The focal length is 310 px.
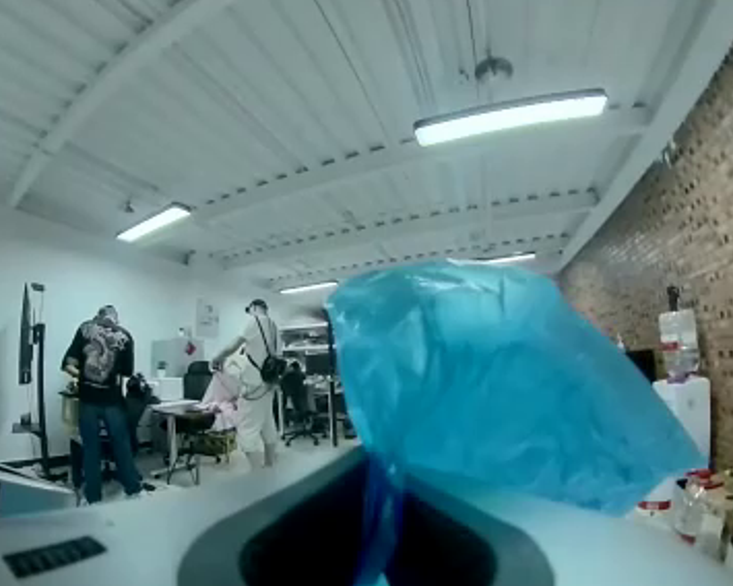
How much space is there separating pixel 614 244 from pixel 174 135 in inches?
161.63

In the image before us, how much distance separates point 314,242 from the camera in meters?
4.218

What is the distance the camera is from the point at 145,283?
3562 mm

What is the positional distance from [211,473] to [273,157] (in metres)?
3.131

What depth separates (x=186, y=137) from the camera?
2.092 meters

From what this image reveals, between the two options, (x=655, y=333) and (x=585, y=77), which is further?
(x=655, y=333)

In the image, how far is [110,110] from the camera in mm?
1658

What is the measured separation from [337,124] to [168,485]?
3408 millimetres

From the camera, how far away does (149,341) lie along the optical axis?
135.87 inches

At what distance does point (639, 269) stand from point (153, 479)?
4843 mm

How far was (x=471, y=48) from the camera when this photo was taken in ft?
4.837

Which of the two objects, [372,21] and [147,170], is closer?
[372,21]

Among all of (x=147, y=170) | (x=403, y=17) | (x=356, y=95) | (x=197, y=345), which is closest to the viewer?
(x=403, y=17)

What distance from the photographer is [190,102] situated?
1.768m

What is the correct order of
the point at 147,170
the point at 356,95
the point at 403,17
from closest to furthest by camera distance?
the point at 403,17 < the point at 356,95 < the point at 147,170

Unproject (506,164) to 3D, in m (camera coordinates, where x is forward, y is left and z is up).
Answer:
(2.584, -1.291, 1.197)

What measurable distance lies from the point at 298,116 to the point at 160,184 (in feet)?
5.397

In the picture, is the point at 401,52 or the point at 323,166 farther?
the point at 323,166

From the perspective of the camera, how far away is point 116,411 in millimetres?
2044

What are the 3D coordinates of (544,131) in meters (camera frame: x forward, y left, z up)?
(2.094, -1.408, 1.299)

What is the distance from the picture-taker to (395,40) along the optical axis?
1457 mm

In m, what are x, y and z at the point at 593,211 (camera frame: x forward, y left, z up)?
(2.947, -2.550, 0.928)

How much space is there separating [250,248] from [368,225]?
6.069 feet
